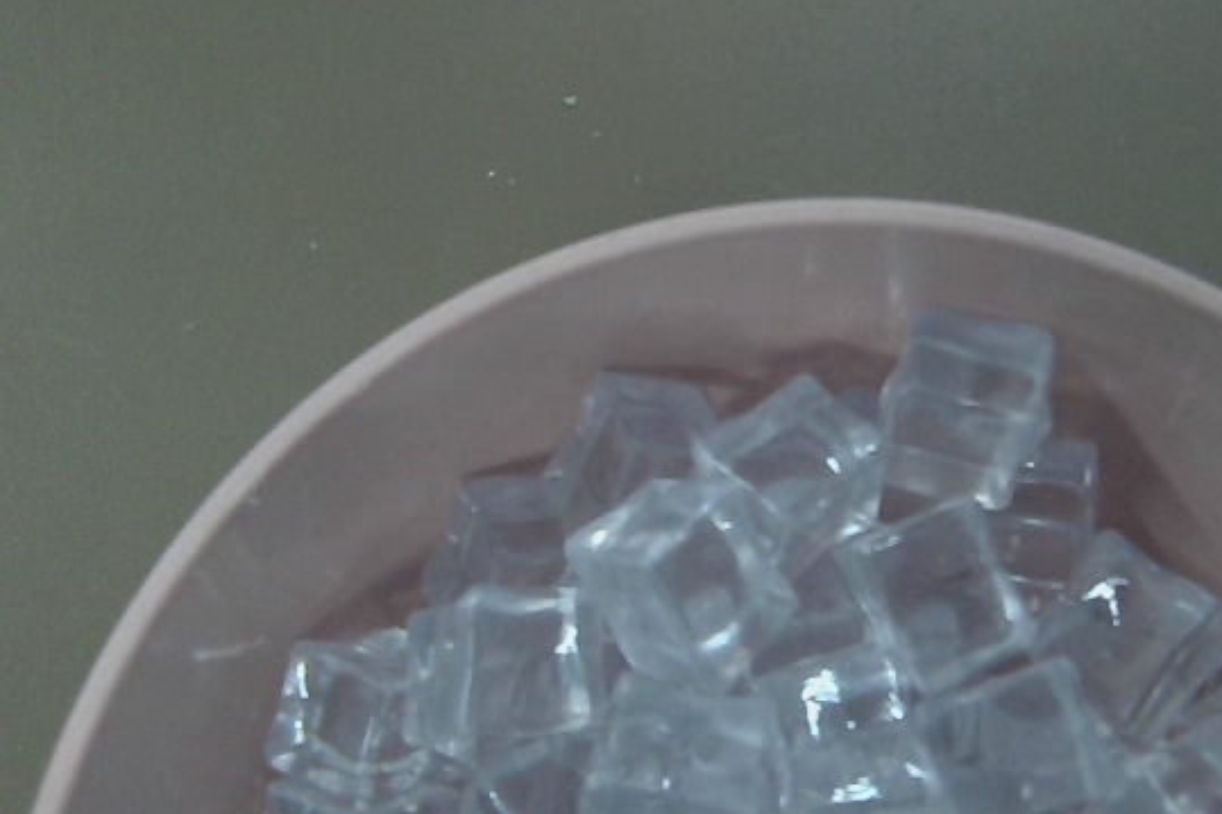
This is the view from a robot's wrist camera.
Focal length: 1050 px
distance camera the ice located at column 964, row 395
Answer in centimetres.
15.4 cm
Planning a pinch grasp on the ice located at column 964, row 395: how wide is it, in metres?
0.025 m
